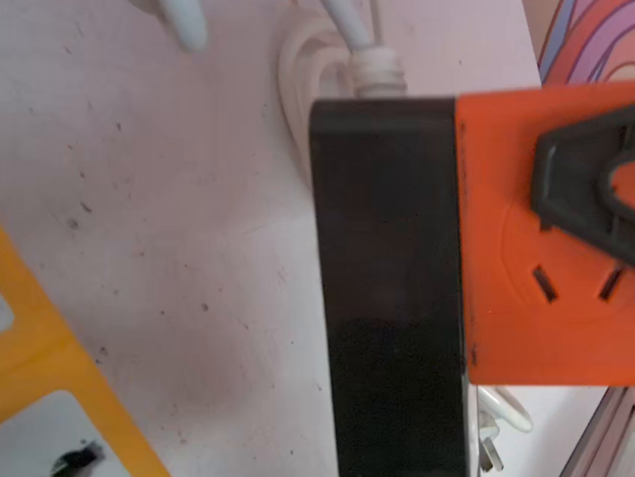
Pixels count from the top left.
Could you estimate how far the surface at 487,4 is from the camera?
The surface at 487,4 appears at a camera distance of 409 mm.
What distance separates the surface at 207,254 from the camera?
The scene depth at the surface at 207,254 is 198 mm.
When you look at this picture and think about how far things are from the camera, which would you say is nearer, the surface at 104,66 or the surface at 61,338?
Between the surface at 104,66 and the surface at 61,338, the one closer to the camera is the surface at 61,338.
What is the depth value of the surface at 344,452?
The surface at 344,452 sits 124 mm from the camera.
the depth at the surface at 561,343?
The scene depth at the surface at 561,343 is 99 mm.
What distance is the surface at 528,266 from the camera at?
As far as I can tell, the surface at 528,266 is 101 mm from the camera.
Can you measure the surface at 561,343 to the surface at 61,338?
From the surface at 561,343 to the surface at 61,338 it is 115 mm.
